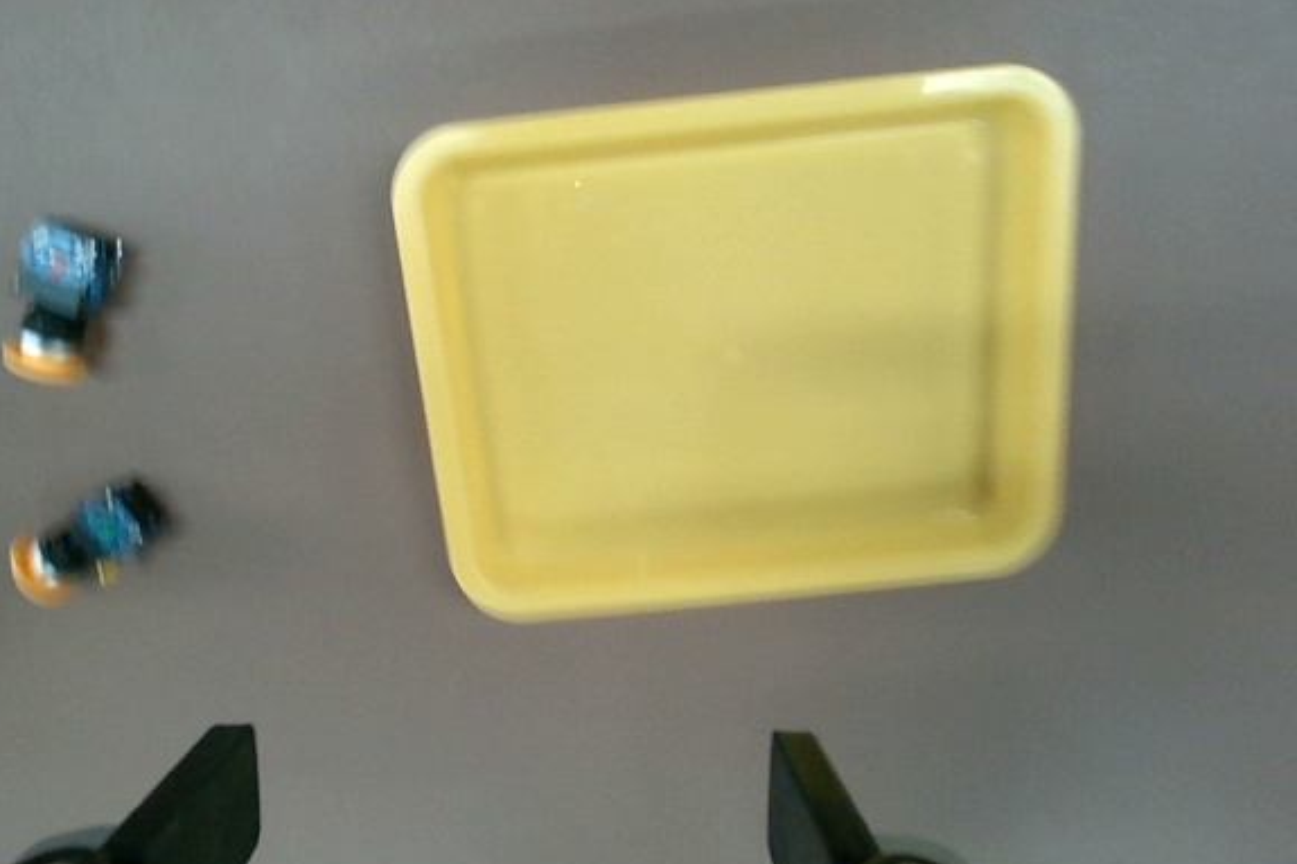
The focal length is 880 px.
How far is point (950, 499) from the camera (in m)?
0.499
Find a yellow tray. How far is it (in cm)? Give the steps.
Position in the image: (447, 454)
Endpoints: (421, 381), (1072, 312)
Apparent size = √((1072 − 421)² + (381 − 312)²) = 655 px
True size ≈ 33.8 cm
Distance from the camera = focal length × true size ÷ apparent size = 880 × 33.8 ÷ 655 = 45.4 cm
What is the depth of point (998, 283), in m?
0.463
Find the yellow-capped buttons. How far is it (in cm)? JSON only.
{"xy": [59, 296], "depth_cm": 44.6}
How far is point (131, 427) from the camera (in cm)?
49.5
